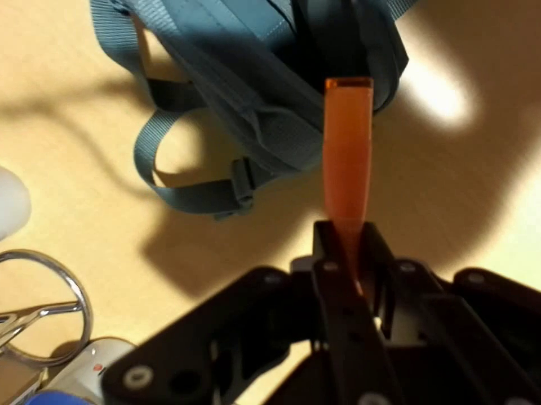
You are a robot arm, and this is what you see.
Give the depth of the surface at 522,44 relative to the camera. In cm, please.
30.2
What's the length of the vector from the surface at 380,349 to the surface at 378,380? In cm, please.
1.1
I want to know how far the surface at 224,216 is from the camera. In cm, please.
36.8
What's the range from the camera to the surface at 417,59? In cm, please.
31.7
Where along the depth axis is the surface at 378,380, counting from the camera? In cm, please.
7.4
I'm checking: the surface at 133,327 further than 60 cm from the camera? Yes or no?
no
